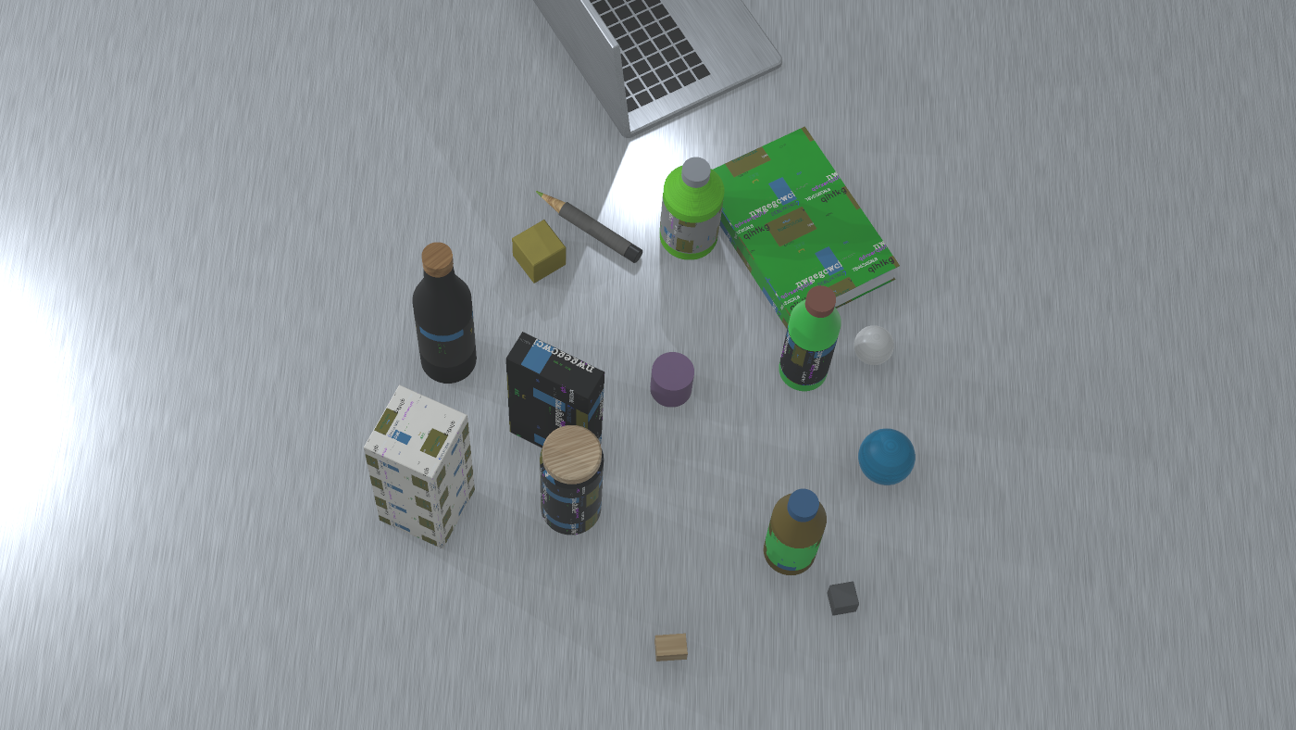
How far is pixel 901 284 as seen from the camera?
87.82 inches

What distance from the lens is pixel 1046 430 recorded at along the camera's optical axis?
85.11 inches

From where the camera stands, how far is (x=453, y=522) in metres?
2.069

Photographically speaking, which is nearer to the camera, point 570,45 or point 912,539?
point 912,539

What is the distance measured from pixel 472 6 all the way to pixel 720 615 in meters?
0.794

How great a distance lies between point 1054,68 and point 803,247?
0.407 meters

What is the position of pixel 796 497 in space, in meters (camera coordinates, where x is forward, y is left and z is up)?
(1.972, -0.145, -0.130)

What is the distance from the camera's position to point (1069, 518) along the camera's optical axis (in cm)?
211.9

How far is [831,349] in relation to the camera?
82.57 inches

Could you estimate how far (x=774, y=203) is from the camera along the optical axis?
7.318 feet

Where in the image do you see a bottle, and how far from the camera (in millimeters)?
(810, 340), 2063 millimeters

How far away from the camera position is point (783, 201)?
2.232 metres

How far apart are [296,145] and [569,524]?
56.2cm

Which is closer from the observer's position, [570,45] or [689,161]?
[689,161]

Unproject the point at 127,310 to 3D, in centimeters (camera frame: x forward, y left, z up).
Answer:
(217.9, 56.2, 5.8)

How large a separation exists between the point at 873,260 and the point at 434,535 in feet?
1.858

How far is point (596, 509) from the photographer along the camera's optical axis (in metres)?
2.054

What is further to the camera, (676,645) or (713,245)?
(713,245)
